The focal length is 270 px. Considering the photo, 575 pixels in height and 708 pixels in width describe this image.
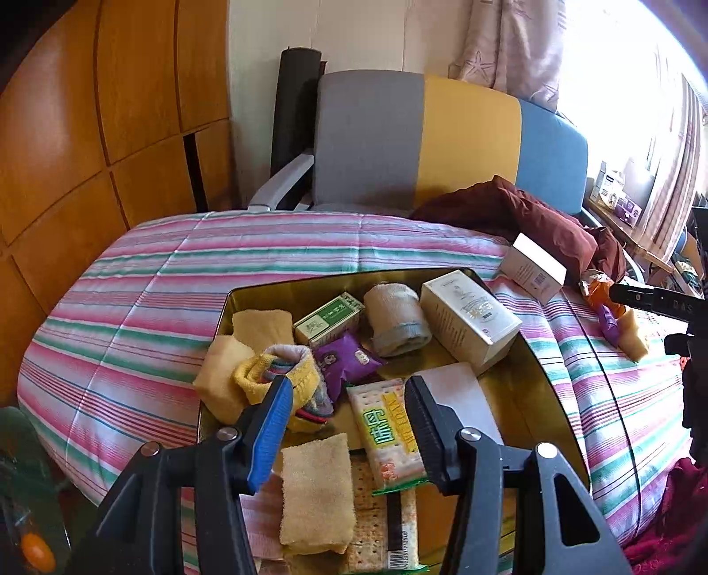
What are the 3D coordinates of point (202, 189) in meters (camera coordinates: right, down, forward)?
(-0.587, -0.481, 0.912)

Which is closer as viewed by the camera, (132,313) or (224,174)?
(132,313)

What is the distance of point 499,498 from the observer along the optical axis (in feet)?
0.157

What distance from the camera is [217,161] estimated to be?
3.193ft

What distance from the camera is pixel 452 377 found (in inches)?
8.60

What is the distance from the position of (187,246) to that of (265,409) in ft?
1.451

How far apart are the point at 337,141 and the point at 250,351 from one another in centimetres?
88.2

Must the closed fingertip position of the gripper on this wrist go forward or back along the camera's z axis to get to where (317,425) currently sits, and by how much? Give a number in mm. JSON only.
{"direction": "forward", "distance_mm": 60}

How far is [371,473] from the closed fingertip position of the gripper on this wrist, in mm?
89

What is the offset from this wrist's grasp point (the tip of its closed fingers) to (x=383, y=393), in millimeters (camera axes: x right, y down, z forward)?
(28, 33, 79)

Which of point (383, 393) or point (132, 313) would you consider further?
point (132, 313)

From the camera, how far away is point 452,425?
81mm

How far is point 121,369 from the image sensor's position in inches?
9.32

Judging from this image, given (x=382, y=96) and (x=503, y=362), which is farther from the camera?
(x=382, y=96)

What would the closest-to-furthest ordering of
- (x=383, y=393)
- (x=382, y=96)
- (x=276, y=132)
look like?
(x=383, y=393), (x=382, y=96), (x=276, y=132)

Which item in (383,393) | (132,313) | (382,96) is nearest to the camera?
(383,393)

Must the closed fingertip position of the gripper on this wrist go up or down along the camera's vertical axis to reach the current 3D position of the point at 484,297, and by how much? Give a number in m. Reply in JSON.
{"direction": "up", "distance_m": 0.045}

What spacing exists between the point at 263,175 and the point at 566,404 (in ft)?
4.617

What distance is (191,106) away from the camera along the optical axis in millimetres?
703

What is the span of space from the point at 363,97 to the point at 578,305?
2.922 feet

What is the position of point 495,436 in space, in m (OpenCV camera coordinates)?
(0.117, 0.102, 0.177)

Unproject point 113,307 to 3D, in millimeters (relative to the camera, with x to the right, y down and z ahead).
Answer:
(-365, -2, 308)

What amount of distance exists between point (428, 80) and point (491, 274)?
79.7 centimetres

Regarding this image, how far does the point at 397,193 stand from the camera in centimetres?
90.0

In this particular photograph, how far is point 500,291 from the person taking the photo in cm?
32.7

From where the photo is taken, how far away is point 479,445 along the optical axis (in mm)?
69

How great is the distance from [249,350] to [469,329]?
0.605 ft
